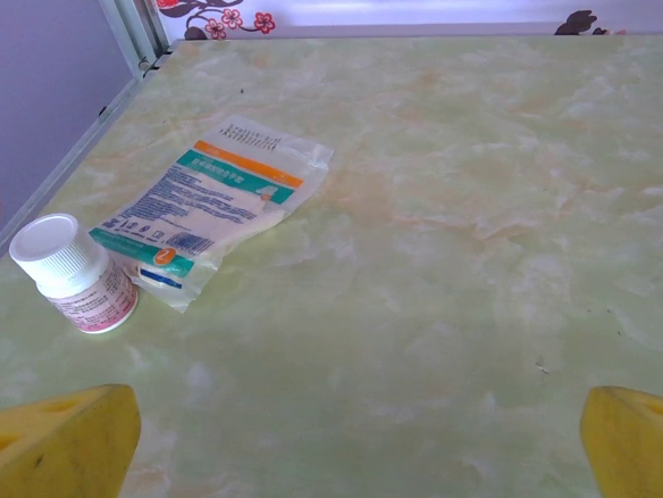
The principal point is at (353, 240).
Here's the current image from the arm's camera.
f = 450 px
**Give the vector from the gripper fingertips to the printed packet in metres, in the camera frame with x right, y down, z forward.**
(-0.075, -0.051, 0.145)

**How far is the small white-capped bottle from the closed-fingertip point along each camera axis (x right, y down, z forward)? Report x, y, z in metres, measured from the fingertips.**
(-0.110, -0.017, 0.076)

